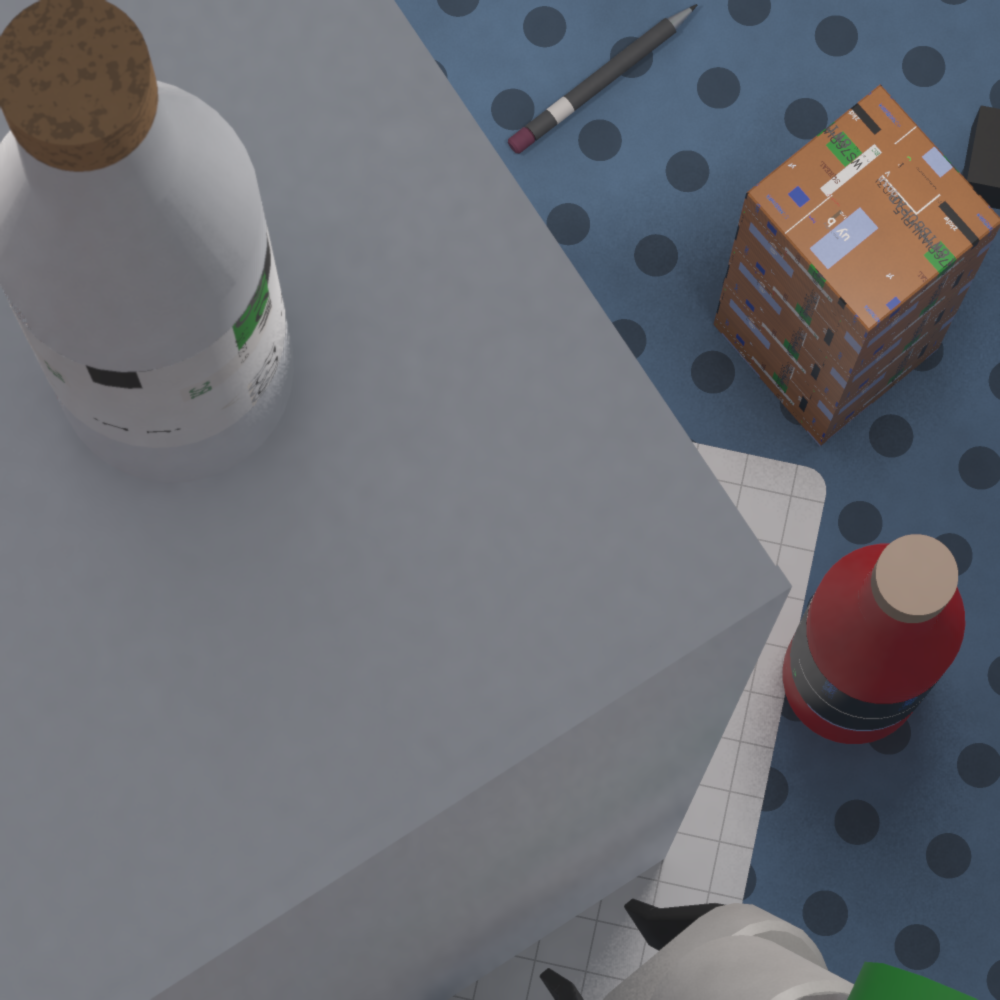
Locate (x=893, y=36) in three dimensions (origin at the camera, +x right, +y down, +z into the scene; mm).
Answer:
(175, -206, 1578)

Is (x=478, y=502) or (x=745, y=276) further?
(x=745, y=276)

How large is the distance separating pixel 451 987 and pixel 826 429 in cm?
28.5

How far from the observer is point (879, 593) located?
4.244 ft

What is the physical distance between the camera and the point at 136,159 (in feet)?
2.265

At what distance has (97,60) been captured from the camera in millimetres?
669

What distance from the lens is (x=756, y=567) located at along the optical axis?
88.5 cm

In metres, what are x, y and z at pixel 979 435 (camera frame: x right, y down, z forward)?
(0.208, -0.028, 1.541)

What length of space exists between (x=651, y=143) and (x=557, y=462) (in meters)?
0.694

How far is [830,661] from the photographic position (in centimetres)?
137.7

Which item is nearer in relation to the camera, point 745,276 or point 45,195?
point 45,195

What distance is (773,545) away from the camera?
1530mm

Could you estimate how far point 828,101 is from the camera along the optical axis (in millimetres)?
1571

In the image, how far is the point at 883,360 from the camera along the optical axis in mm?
1448

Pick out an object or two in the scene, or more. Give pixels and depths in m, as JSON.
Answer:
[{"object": "pen", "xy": [597, 81], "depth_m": 1.564}]

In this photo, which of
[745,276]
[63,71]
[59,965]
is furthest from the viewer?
[745,276]

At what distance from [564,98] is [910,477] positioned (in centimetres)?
22.6
